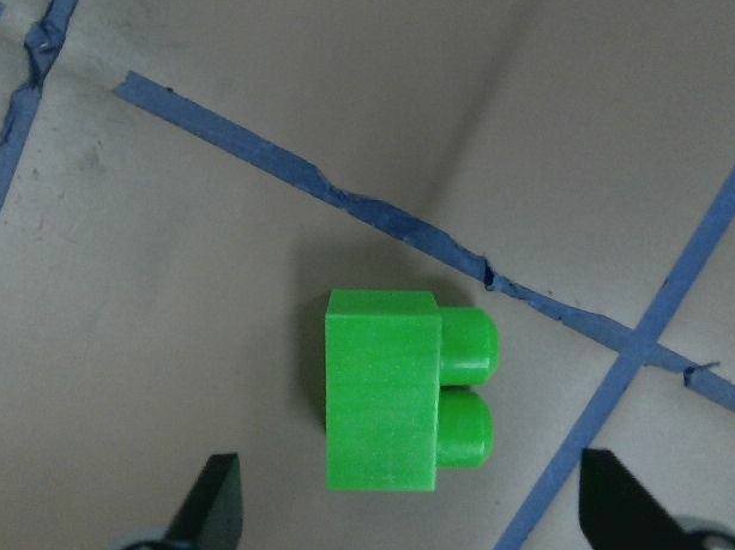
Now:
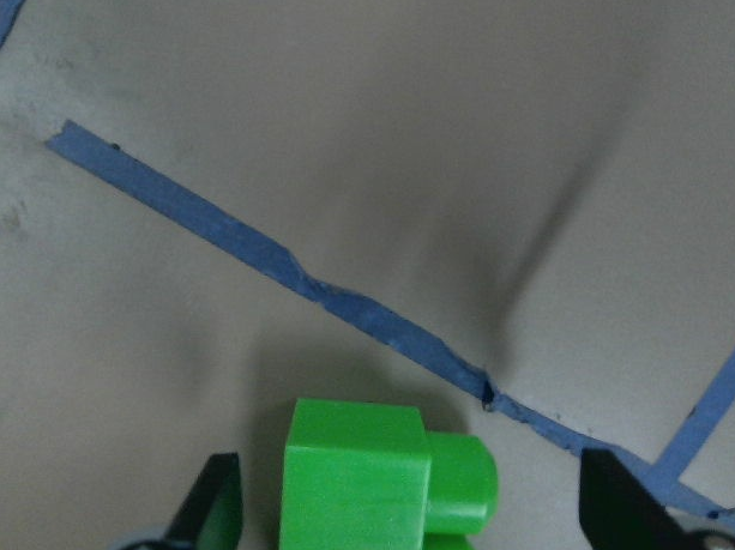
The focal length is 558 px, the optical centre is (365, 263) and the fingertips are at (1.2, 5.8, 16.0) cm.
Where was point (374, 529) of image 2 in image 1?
[400, 377]
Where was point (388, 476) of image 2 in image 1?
[408, 335]
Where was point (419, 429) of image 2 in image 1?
[432, 304]
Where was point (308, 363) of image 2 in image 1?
[338, 260]
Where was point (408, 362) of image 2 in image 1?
[420, 254]
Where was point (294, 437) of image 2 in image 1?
[331, 310]
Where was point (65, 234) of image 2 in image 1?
[135, 165]
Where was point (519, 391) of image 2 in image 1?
[515, 272]
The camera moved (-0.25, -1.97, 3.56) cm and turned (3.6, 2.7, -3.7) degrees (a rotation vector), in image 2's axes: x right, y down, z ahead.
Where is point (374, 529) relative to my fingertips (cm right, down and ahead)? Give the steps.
In image 1: (400, 377)
Lens distortion: small
Corrected for the turn = (400, 377) rotated by (-3.6, -2.7, 3.7) degrees = (365, 415)
Shift in y = 415 - 529 = -114 px
Pixels from centre = 415 - 263 = 152 px
Depth = (focal length * move down - pixels from centre * move ahead) / shift = (558 * (-1.97) - 152 * 3.56) / (-114) = (-1099.26 - 541.12) / (-114) = -1640.38 / (-114) = 14.4 cm
Right of the camera = (x - centre x) * depth / focal length = (374 - 365) * 14.4 / 558 = 0.2 cm
Down from the camera = (y - centre y) * depth / focal length = (529 - 263) * 14.4 / 558 = 6.9 cm
Offset = (right, down, depth) - fingertips = (0.2, 6.9, 14.4) - (1.2, 5.8, 16.0) = (-1.0, 1.1, -1.6) cm
Between the fingers? yes
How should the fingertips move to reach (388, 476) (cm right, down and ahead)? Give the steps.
In image 1: (408, 335)
Lens distortion: small
Corrected for the turn = (408, 335) rotated by (-3.6, -2.7, 3.7) degrees = (376, 373)
Shift in y = 373 - 476 = -103 px
Pixels from centre = 373 - 263 = 110 px
Depth = (focal length * move down - pixels from centre * move ahead) / shift = (558 * (-1.97) - 110 * 3.56) / (-103) = (-1099.26 - 391.6) / (-103) = -1490.86 / (-103) = 14.5 cm
Right of the camera = (x - centre x) * depth / focal length = (388 - 365) * 14.5 / 558 = 0.6 cm
Down from the camera = (y - centre y) * depth / focal length = (476 - 263) * 14.5 / 558 = 5.5 cm
Offset = (right, down, depth) - fingertips = (0.6, 5.5, 14.5) - (1.2, 5.8, 16.0) = (-0.6, -0.3, -1.5) cm
Between the fingers? yes
